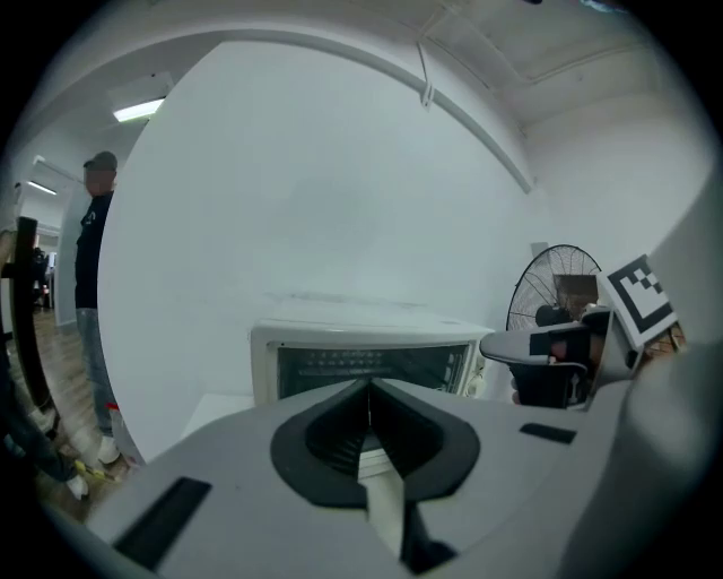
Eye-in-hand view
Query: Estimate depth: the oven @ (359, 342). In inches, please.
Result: 7.8
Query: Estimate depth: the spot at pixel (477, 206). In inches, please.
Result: 27.1
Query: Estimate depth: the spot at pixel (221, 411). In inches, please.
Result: 11.0
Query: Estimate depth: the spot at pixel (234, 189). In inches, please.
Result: 12.9
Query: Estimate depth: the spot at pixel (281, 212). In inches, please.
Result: 15.1
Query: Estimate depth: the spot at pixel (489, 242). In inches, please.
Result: 29.0
